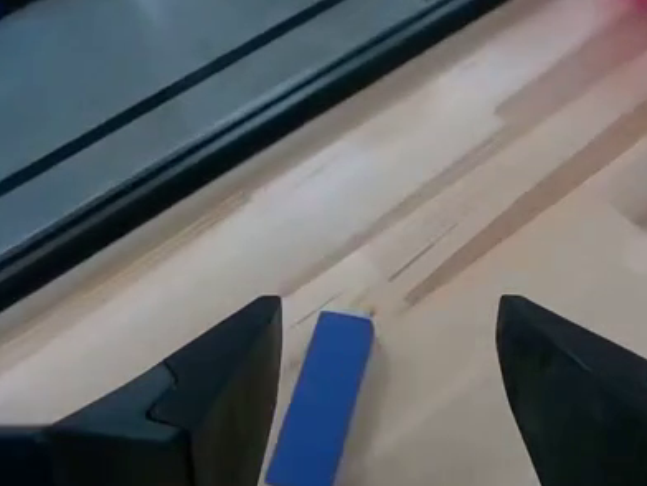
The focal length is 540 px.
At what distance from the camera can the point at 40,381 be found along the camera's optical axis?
285 mm

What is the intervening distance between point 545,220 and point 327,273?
11.8cm

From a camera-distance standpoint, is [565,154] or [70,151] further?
[70,151]

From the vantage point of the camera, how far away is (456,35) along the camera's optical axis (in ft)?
1.23

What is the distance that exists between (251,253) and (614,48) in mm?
268

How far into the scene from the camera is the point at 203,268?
1.000ft

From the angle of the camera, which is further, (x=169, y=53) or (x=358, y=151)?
(x=169, y=53)

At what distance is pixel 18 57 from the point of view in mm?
2270

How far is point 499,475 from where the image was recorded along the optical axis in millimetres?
215

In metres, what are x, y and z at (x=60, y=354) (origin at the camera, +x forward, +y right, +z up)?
(0.292, -0.140, -0.059)

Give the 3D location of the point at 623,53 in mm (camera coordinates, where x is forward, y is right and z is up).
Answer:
(333, 194, 122)

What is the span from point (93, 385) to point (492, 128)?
26.5 centimetres

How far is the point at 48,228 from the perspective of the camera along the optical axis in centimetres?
32.5

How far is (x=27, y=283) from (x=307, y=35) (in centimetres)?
184.8

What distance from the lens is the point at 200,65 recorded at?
6.503ft

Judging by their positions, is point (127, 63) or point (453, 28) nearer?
point (453, 28)

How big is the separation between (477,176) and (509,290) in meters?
0.07

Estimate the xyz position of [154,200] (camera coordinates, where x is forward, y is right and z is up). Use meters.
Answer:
(0.332, -0.103, 0.026)

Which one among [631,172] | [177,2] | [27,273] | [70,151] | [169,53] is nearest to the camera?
[631,172]

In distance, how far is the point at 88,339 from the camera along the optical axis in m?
0.29

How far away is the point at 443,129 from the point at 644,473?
285 millimetres

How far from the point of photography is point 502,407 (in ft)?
0.75

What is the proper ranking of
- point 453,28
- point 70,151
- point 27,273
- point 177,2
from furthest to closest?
point 177,2 > point 70,151 > point 453,28 > point 27,273
